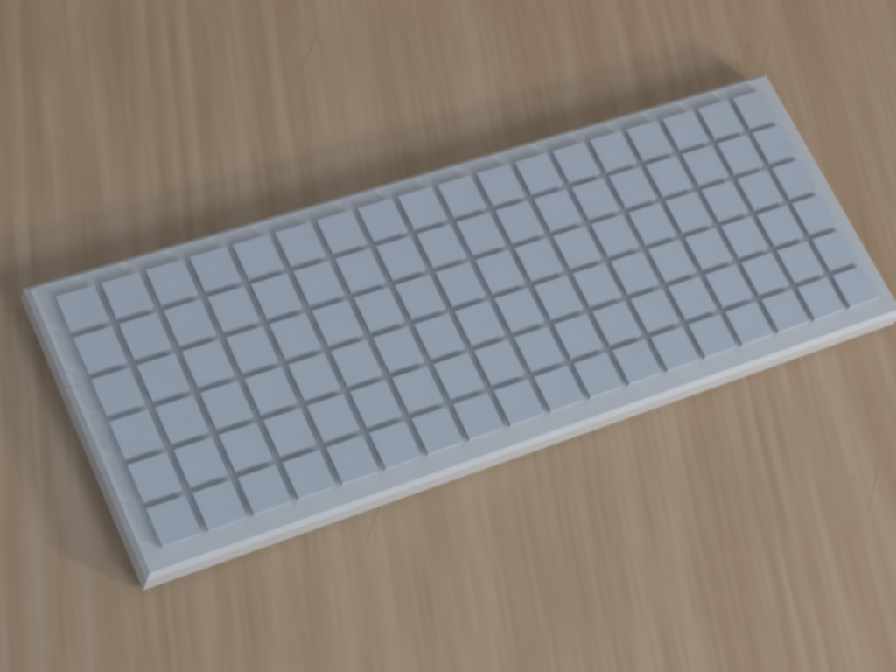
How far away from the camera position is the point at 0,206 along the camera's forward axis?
2.874ft

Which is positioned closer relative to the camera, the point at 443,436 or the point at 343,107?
the point at 443,436

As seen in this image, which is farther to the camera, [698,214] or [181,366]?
[698,214]

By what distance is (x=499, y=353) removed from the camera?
2.897 feet

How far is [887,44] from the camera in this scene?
1.031 m

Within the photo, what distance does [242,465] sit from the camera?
0.833 m

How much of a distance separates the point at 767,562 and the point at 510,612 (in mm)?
115

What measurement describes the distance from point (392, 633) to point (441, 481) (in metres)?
0.066

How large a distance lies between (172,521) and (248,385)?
0.066m

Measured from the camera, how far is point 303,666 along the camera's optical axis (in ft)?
2.693

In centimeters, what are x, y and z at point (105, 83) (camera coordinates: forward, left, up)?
(91.4, 14.5, 10.7)

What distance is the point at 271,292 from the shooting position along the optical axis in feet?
2.853

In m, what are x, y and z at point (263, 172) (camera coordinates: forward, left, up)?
(0.914, 0.078, 0.069)

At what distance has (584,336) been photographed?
0.897 meters

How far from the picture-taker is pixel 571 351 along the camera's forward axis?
89.2cm

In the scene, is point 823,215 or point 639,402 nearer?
point 639,402

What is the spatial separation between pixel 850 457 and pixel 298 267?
25.1 cm
